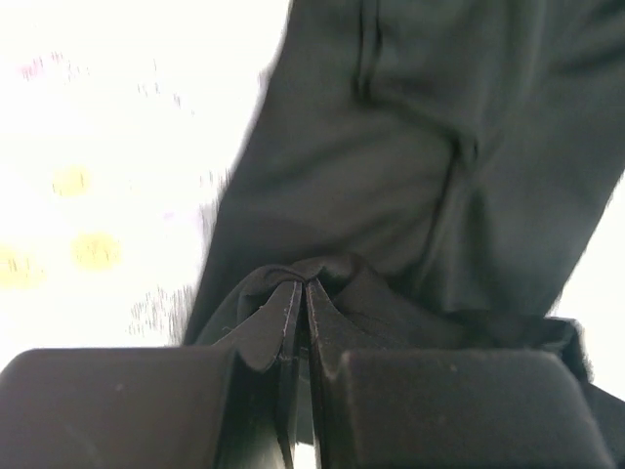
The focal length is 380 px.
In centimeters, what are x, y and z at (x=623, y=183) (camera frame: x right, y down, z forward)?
(18.8, -3.2, 22.3)

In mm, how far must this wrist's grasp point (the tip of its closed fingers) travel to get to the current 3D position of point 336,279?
49

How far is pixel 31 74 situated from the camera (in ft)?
0.536

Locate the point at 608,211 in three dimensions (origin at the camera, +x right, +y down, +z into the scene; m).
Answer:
(0.190, -0.017, 0.236)

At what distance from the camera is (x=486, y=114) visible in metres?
0.192

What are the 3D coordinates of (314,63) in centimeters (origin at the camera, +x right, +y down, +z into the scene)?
(0.5, -8.1, 17.8)

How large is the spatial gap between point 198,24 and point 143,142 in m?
0.058

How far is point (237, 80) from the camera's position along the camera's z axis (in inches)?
7.00

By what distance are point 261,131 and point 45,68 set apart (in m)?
0.096

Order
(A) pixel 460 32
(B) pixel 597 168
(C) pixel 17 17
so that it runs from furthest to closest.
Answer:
(B) pixel 597 168 > (A) pixel 460 32 > (C) pixel 17 17

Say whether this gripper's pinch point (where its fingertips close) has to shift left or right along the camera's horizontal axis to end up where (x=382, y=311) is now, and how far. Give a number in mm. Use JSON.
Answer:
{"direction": "right", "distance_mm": 43}

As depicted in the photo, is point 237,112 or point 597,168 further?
point 597,168

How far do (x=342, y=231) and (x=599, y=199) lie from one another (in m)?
0.152

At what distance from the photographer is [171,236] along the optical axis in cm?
19.5

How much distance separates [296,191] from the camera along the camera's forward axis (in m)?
0.194

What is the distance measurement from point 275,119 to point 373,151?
0.170 feet

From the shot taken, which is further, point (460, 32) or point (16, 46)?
point (460, 32)

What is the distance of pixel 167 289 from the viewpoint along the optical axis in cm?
20.3

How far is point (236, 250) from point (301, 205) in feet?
0.131

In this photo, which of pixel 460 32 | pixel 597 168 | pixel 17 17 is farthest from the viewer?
pixel 597 168

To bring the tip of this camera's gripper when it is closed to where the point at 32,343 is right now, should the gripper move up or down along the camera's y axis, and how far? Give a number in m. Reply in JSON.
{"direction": "down", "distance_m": 0.038}

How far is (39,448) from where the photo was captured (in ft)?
0.094

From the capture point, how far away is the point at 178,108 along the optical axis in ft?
0.581

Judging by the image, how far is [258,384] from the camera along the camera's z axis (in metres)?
0.056

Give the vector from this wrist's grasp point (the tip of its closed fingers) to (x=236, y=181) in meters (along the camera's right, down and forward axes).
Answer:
(-0.032, -0.046, 0.039)

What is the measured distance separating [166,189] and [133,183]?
16 millimetres

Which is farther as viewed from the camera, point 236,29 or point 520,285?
point 520,285
